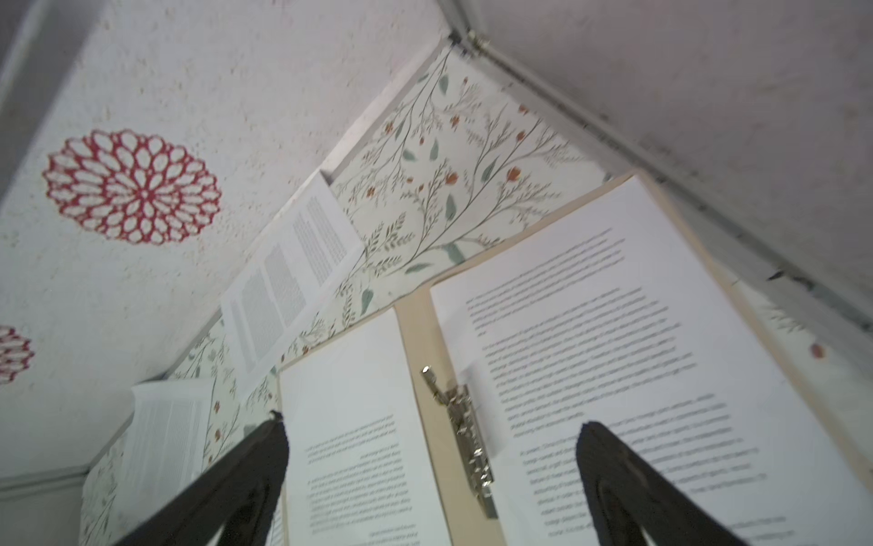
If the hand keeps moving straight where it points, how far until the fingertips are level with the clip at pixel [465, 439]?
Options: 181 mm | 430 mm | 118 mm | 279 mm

118 mm

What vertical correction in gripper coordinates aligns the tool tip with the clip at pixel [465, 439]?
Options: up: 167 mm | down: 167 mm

down: 167 mm

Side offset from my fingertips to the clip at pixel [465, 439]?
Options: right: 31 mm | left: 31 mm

right: 31 mm

